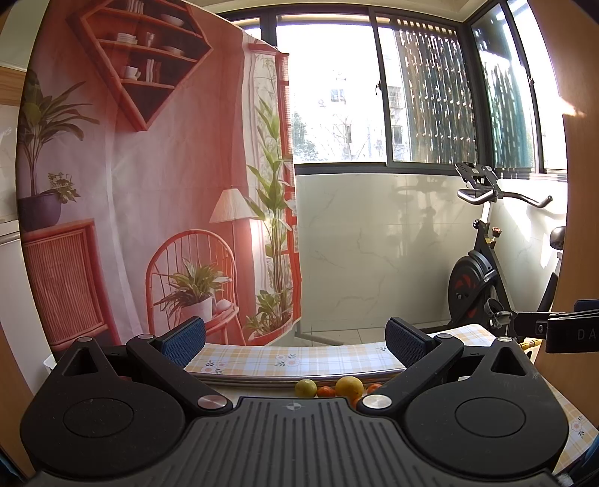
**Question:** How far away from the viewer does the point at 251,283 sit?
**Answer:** 1.19 m.

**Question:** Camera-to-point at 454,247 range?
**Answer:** 1.63 m.

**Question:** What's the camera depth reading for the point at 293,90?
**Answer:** 1.56 m.

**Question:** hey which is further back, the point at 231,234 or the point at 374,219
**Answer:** The point at 374,219.

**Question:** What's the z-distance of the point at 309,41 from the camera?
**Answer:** 1.49 m.

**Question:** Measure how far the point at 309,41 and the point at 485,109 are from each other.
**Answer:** 1.33 m.

